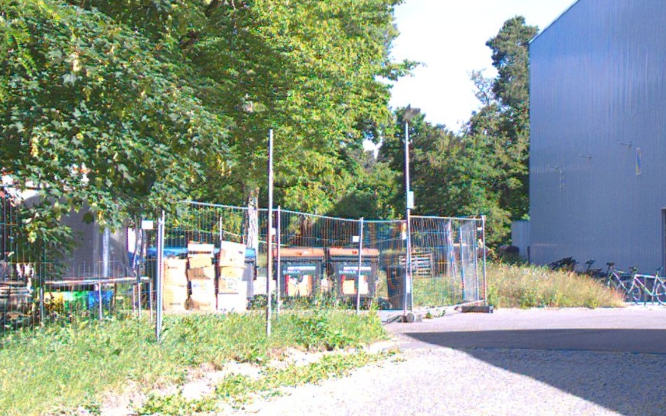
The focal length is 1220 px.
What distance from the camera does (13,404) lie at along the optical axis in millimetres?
9950

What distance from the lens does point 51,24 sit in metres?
13.3

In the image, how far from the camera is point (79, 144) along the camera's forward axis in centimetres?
1191

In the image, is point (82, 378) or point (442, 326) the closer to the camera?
point (82, 378)

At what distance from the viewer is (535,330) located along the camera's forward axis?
21111mm

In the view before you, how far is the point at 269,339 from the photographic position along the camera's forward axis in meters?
16.2

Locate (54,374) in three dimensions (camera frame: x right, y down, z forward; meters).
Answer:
(-2.54, 1.45, 11.17)

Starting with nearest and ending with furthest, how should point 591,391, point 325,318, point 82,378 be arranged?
1. point 82,378
2. point 591,391
3. point 325,318

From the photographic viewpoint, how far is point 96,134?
12973 millimetres

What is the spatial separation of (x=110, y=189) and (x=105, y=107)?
6.56 ft

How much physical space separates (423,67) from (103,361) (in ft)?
65.4

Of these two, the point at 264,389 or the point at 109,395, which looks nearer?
the point at 109,395

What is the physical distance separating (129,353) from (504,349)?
6431 mm

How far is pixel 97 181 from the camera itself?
12.2 metres

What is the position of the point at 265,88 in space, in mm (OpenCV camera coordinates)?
(-1658, -2782, 30101)

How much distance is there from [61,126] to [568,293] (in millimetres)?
21233

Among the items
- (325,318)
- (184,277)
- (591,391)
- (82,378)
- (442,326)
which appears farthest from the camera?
(184,277)

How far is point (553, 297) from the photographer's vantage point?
30785mm

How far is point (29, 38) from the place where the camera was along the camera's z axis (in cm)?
1165

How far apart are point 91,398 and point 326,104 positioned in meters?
16.1

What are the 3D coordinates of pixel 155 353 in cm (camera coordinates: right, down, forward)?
(-188, 148, 1300)

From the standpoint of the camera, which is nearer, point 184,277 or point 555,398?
point 555,398

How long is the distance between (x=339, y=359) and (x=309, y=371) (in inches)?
42.8
